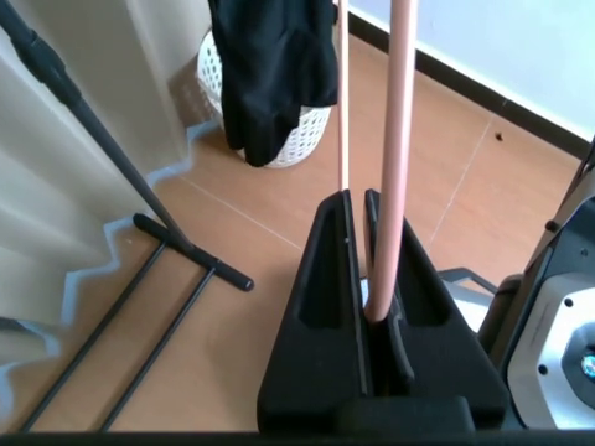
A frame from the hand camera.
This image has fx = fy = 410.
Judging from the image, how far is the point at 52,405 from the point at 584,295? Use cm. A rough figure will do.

123 centimetres

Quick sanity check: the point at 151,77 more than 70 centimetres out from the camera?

yes

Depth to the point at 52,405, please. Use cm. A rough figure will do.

The camera is 109 centimetres from the point at 52,405.

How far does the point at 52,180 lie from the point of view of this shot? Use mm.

It's about 939 millimetres away.

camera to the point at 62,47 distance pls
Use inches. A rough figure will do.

31 inches from the camera.

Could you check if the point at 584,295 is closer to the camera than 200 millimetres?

no

